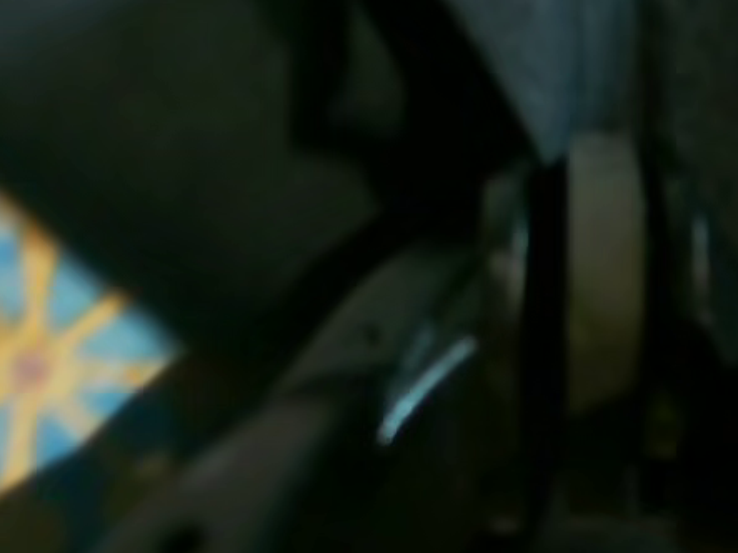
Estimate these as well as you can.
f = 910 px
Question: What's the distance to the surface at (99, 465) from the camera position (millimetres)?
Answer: 135 mm.

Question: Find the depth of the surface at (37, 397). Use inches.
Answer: 5 in.

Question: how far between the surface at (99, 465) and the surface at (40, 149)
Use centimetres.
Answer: 4 cm.

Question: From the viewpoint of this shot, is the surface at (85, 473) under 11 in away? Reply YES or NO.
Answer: YES.

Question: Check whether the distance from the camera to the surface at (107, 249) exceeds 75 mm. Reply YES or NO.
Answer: YES.

